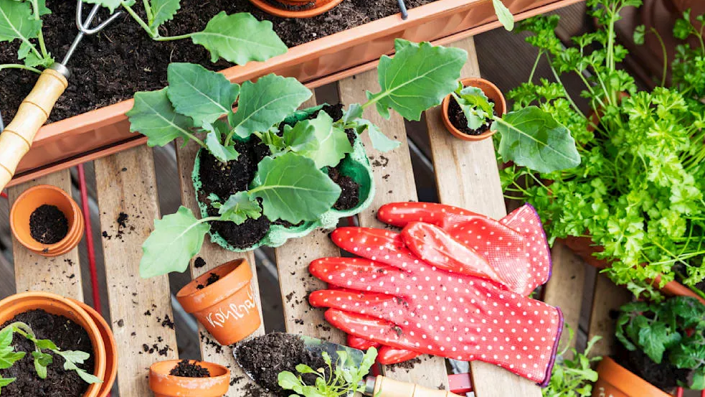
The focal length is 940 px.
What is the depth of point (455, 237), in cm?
90.4
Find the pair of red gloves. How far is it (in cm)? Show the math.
Pixel: (444, 288)
Endpoints: (308, 268), (558, 309)
Span in pixels = sqrt((558 - 308)^2 + (309 - 268)^2) = 253 px
Real span ≈ 23.9 cm
Depth = focal length * real span / span in pixels = 940 * 23.9 / 253 = 88.8 cm
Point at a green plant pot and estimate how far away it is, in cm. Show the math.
Pixel: (324, 220)
Endpoints: (210, 233), (370, 171)
Span in pixels = sqrt((370 - 210)^2 + (233 - 171)^2) = 172 px
Real span ≈ 15.7 cm
Depth = focal length * real span / span in pixels = 940 * 15.7 / 172 = 85.8 cm
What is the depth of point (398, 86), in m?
0.791
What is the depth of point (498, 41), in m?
1.183
